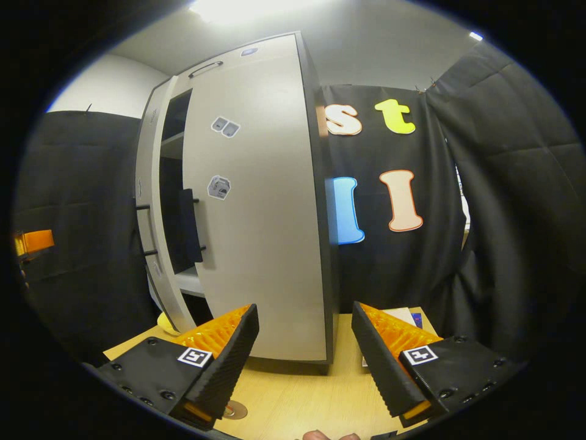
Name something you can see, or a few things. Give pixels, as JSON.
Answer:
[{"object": "round coaster-like disc", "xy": [235, 410]}]

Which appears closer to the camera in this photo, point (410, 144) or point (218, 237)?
point (218, 237)

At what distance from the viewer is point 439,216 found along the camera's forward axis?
739mm

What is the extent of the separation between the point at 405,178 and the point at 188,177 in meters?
0.841

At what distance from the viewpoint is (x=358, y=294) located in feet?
2.627

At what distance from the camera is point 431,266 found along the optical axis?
74.7cm

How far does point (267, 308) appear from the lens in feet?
1.104

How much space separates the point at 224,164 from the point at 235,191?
0.192 feet

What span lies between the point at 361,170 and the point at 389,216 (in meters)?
0.260

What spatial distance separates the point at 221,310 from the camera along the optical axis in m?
0.355

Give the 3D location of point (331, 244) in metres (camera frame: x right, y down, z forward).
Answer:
(0.065, 0.048, 0.324)

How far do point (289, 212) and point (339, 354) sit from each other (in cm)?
54.7

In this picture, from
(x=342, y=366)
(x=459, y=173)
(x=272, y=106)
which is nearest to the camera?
(x=272, y=106)

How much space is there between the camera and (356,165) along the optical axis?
31.52 inches

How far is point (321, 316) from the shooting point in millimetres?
322

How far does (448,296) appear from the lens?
68.2 cm

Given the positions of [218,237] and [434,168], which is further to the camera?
[434,168]

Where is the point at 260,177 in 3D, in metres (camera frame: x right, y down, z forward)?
(-0.053, -0.078, 0.305)
